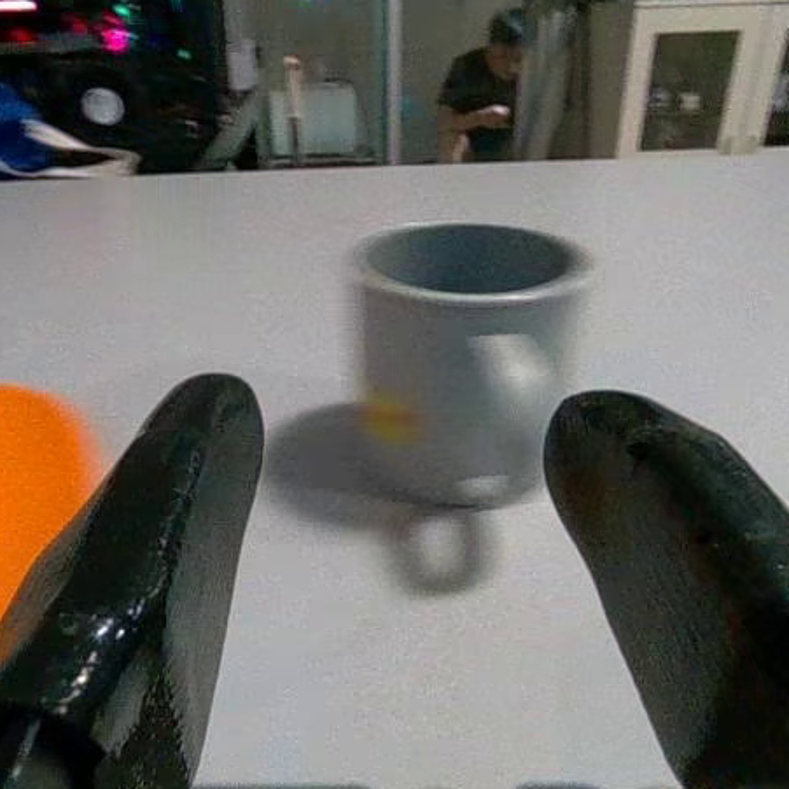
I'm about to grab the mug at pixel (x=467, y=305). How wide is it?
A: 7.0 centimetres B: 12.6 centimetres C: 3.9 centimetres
A
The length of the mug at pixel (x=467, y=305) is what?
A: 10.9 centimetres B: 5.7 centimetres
A
